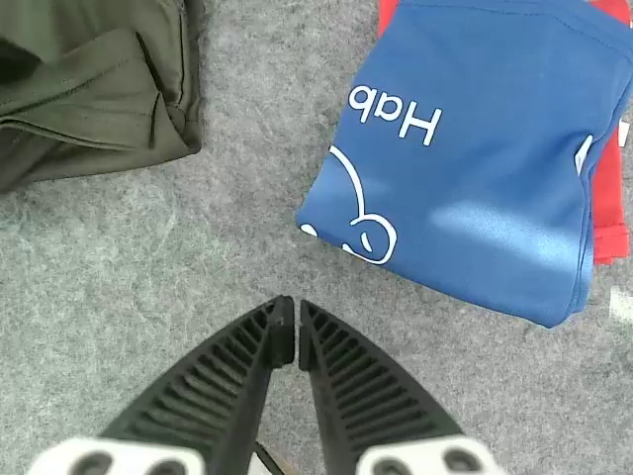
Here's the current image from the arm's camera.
* **depth excess of the point at <17, 221> over the point at <155, 396>:** 6.5 inches.
* **depth excess of the point at <495, 386> over the blue shirt @ <475, 148>:** 2.6 inches.
* **depth excess of the point at <75, 67> over the point at <216, 392>:** 6.3 inches.
* **the red shirt @ <605, 198> range from camera:** 9.8 inches.
* **the point at <383, 82> depth:** 9.5 inches.
